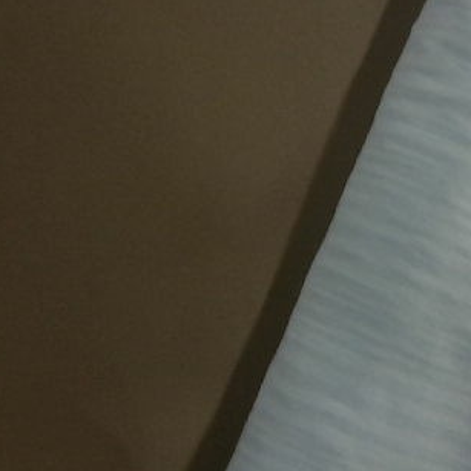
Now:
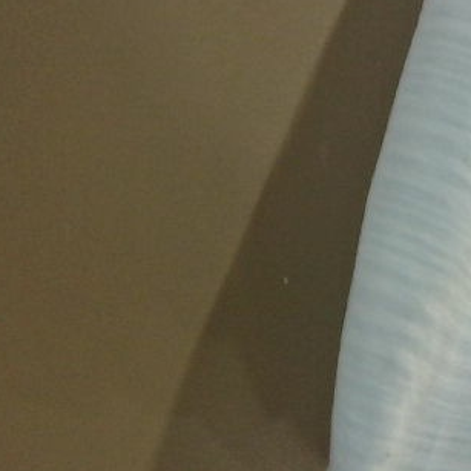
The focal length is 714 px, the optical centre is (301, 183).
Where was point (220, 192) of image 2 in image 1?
[186, 316]
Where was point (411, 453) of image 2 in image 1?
out of view
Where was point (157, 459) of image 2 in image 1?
out of view
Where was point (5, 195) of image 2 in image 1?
out of view
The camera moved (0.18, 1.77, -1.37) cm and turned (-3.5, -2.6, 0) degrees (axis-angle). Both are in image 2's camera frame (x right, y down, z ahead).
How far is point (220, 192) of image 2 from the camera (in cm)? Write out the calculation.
Same point in image 1: (186, 316)
Lens distortion: small
Corrected for the turn = (186, 316) rotated by (3.5, 2.6, 0) degrees = (220, 271)
Disparity in y = 271 - 192 = 79 px
Pixels from centre = 271 - 183 = 88 px
Depth = (focal length · move down - pixels from centre · move ahead) / disparity = (714 · 1.77 - 88 · (-1.37)) / 79 = (1263.78 - (-120.56)) / 79 = 1384.34 / 79 = 17.5 cm
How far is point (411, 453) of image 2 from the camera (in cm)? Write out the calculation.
Same point in image 1: out of view, so can't triangulate
Depth ≈ 17.2 cm
